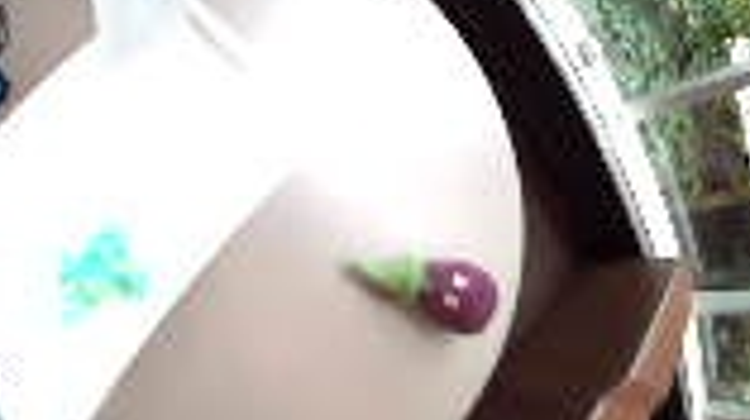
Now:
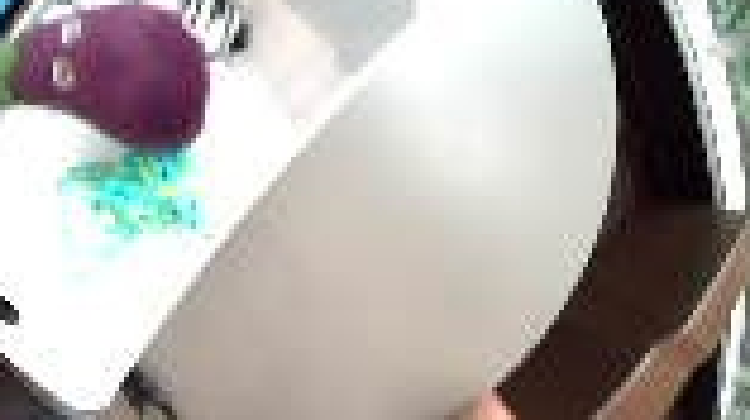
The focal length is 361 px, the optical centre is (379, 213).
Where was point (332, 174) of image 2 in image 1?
[262, 262]
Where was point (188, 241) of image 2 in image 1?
[138, 310]
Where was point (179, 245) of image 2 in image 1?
[130, 313]
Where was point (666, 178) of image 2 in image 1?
[592, 238]
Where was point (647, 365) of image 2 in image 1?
[598, 417]
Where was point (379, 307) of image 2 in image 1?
[313, 381]
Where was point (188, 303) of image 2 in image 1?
[138, 380]
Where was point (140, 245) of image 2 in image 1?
[98, 312]
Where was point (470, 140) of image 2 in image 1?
[383, 227]
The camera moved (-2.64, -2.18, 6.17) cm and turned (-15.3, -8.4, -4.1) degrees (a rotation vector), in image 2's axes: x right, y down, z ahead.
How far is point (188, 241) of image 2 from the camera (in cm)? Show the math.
In image 1: (138, 310)
Lens distortion: too large to triangulate
Depth by eye ≈ 25.1 cm
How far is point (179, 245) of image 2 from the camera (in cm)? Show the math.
In image 1: (130, 313)
Lens distortion: too large to triangulate
Depth by eye ≈ 24.9 cm
